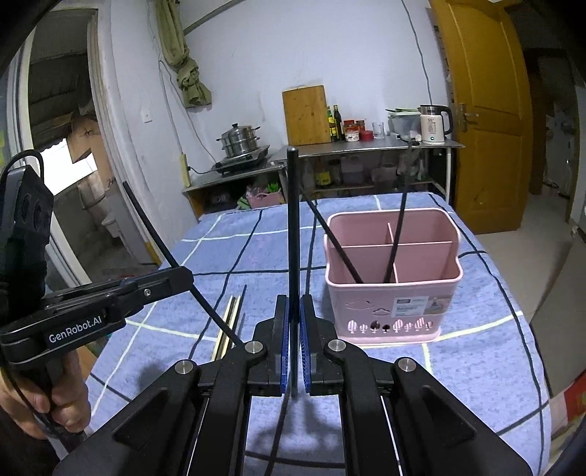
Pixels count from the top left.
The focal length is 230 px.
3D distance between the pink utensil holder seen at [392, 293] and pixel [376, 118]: 158.0 cm.
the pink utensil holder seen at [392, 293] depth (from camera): 20.1 cm.
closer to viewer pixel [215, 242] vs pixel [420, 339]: Pixel [420, 339].
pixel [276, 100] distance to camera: 140.5 cm.
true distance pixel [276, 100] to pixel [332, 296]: 163.7 cm.
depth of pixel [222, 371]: 6.3 cm.
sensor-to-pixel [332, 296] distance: 22.8 cm.
